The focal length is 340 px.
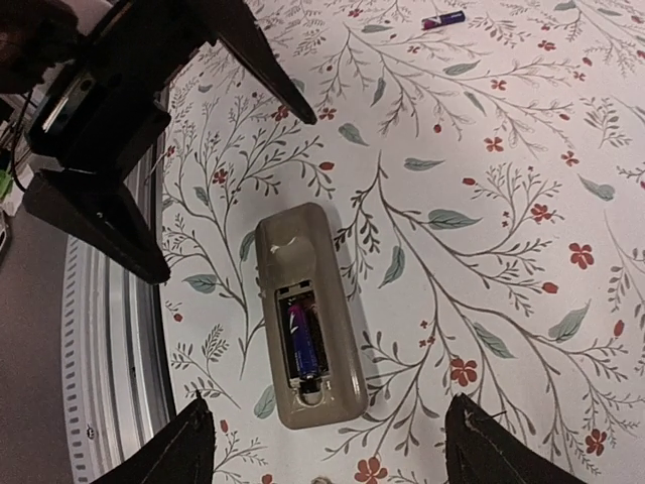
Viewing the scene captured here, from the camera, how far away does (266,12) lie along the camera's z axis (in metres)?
0.398

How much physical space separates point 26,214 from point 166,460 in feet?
1.997

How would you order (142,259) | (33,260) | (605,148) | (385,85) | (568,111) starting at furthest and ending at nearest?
1. (33,260)
2. (385,85)
3. (568,111)
4. (605,148)
5. (142,259)

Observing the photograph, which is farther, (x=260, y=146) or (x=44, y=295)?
(x=44, y=295)

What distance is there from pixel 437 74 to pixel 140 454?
0.296 metres

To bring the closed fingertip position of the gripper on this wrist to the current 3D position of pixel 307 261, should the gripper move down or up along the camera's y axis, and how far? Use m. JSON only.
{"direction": "up", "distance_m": 0.040}

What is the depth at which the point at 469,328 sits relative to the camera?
0.169m

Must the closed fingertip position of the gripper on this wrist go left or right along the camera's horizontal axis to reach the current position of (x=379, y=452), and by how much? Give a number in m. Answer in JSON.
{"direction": "right", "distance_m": 0.028}

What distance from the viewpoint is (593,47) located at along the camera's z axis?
8.23 inches

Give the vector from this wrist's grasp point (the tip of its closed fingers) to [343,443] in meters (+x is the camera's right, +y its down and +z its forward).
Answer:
(0.009, 0.058, 0.071)

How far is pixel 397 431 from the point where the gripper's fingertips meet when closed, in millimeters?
89

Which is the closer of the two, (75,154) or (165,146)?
(75,154)

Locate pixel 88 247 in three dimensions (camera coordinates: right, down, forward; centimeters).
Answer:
(-25.4, 0.9, 31.1)

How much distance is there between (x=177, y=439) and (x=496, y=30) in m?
0.360

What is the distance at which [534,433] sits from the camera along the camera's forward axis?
0.133 m

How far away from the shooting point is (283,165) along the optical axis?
0.259 m

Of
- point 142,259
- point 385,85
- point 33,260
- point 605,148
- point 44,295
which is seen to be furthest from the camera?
point 33,260

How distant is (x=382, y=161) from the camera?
230 mm

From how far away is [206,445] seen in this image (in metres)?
0.085

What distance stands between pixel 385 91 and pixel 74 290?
35.8cm

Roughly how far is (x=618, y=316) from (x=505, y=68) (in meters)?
0.204

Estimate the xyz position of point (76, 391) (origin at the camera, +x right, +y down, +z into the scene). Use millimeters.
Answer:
(-228, 140, 238)

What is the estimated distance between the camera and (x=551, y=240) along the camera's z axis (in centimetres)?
17.0

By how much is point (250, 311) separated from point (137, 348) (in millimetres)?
109

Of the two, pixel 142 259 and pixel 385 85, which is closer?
pixel 142 259

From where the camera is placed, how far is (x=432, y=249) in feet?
0.634

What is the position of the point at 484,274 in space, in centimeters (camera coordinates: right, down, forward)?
(8.9, 2.0, 17.7)
